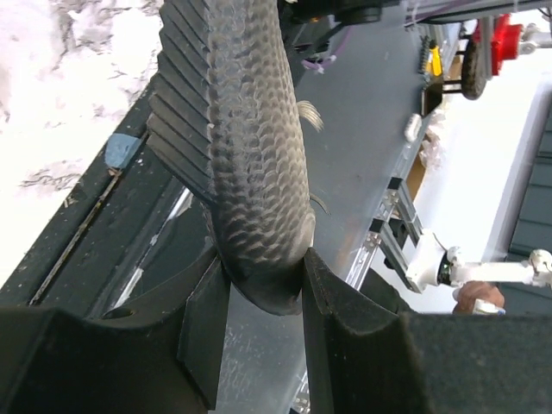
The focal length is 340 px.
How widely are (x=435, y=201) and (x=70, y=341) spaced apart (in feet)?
8.347

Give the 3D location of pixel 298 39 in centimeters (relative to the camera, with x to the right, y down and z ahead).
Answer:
(2.7, -22.4, 43.8)

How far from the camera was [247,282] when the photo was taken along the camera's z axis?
0.121m

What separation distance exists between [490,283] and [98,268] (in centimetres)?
79.2

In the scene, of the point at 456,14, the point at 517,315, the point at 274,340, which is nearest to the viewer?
the point at 517,315

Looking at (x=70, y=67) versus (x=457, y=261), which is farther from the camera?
(x=457, y=261)

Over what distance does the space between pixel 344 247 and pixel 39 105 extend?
542mm

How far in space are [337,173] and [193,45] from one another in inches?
20.18

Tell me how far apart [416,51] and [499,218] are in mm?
1736

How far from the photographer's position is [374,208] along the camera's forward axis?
2.409 feet

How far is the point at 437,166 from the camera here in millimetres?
2433

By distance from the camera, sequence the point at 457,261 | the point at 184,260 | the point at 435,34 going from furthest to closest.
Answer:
the point at 457,261 > the point at 435,34 > the point at 184,260

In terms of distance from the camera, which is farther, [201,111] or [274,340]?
[274,340]

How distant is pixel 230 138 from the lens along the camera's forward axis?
0.100 m

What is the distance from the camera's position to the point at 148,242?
0.341 m

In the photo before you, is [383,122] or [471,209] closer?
[383,122]

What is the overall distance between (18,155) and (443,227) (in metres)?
2.360

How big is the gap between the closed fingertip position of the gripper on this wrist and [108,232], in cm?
21.9

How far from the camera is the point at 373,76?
2.017ft

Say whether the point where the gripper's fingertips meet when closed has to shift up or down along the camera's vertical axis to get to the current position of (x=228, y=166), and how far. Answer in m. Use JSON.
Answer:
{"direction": "up", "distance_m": 0.032}

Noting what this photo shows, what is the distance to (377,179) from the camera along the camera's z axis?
0.715 metres

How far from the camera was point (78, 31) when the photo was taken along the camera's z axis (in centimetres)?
25.8

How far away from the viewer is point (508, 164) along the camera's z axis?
85.49 inches

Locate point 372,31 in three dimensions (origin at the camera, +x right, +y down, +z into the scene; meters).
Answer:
(0.162, -0.310, 0.579)

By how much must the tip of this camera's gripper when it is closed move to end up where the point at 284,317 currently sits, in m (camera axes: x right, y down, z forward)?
(0.016, 0.158, 0.409)

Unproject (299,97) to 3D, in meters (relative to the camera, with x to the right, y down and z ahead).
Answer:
(0.030, -0.159, 0.470)

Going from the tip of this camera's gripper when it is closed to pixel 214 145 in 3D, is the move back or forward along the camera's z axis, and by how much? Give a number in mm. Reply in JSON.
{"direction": "back", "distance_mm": 50}
